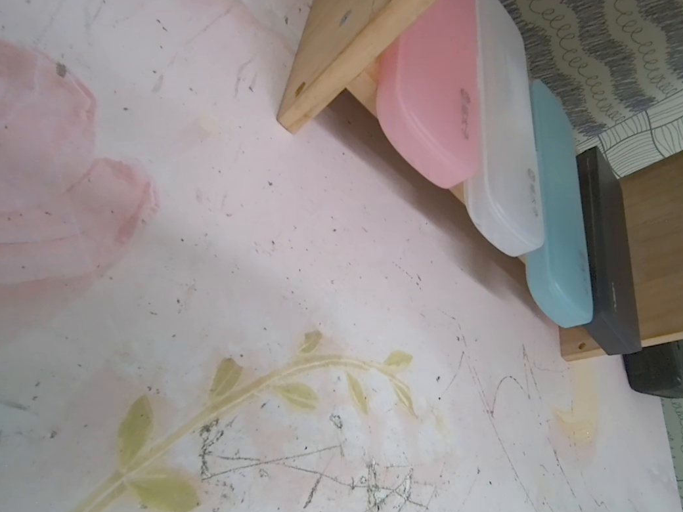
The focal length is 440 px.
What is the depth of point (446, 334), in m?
0.350
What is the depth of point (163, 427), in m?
0.189
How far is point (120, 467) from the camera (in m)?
0.174
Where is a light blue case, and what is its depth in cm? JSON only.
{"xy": [560, 290], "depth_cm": 31.5}
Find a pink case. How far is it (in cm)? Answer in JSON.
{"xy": [429, 66], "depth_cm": 25.5}
